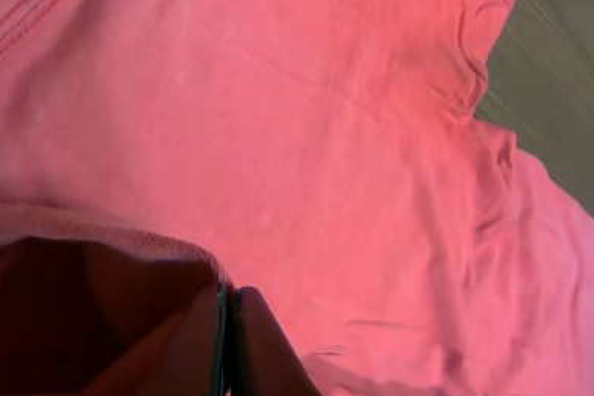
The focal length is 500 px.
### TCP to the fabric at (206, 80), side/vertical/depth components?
left 0.9 centimetres, up 0.1 centimetres and forward 11.8 centimetres

